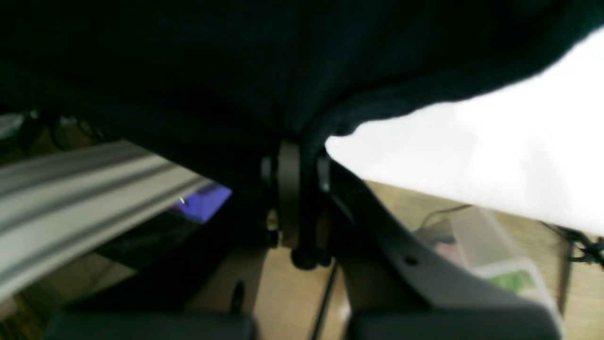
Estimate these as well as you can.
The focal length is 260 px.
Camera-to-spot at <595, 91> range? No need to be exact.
97 mm

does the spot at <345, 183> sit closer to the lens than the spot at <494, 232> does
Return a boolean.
true

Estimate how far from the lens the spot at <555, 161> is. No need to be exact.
107 mm

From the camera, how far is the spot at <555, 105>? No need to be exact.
103 mm

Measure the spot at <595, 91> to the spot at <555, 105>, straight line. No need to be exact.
13 mm

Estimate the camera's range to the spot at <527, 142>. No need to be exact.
109 mm

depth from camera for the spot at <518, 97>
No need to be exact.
108 mm

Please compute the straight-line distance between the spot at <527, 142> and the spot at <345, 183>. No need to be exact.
85 mm

